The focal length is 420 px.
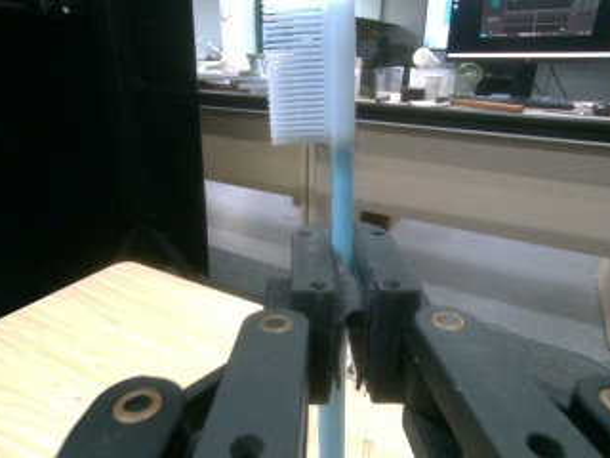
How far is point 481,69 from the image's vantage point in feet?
5.25

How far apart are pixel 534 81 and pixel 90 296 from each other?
5.542 feet

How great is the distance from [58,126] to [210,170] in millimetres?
771

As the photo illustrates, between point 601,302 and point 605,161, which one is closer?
point 605,161

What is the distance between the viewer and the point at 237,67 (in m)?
1.95

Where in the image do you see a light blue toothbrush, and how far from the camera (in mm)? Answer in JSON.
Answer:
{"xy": [338, 115], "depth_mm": 87}

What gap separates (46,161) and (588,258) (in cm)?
218.3

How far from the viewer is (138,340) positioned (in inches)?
16.99

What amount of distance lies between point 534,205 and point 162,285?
3.860 feet

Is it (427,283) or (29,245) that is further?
(427,283)

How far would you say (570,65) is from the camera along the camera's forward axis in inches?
59.19

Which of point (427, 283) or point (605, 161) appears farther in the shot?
point (427, 283)

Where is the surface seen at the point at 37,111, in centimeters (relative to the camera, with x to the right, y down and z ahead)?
(-73.2, -32.1, 111.8)

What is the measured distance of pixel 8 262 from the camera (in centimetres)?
112.3

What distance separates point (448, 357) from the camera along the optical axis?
62 millimetres

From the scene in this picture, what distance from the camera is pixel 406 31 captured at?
424.2 cm

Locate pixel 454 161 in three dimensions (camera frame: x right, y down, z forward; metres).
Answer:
(0.491, -0.222, 1.363)

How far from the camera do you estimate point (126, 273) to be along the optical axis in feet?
1.83
